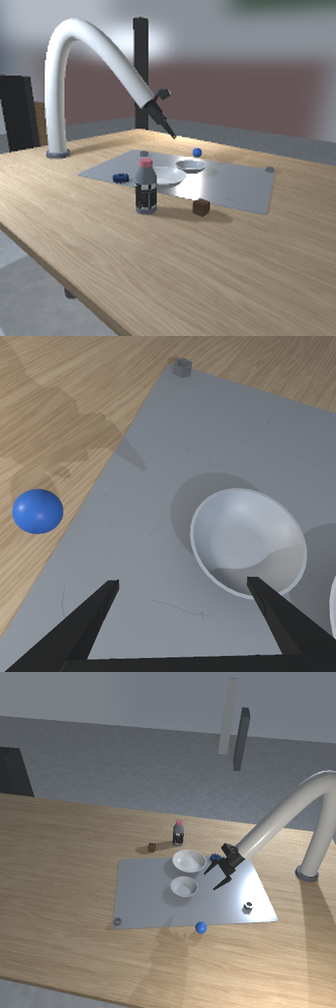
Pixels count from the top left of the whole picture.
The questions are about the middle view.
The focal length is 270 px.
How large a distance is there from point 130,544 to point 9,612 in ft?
0.35

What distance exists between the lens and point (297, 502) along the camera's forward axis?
29.7cm

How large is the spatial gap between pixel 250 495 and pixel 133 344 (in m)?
0.33

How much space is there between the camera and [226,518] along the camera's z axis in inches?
10.65

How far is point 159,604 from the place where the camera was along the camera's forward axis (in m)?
0.23

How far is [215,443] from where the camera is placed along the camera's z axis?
0.33m

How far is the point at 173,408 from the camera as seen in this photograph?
0.36 metres

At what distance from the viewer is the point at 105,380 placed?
1.238 feet

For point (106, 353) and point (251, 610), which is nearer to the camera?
point (251, 610)

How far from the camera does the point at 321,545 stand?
0.889 feet

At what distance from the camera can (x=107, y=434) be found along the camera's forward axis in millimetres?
325

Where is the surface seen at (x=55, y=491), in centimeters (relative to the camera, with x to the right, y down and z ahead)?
(-11.3, -1.2, 27.8)

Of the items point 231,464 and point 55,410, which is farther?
point 55,410

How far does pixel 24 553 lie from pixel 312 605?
262 mm

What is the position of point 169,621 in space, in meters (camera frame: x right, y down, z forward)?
(0.002, 0.097, 0.222)

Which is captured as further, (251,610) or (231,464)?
(231,464)

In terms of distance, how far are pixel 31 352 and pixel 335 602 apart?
1.583ft
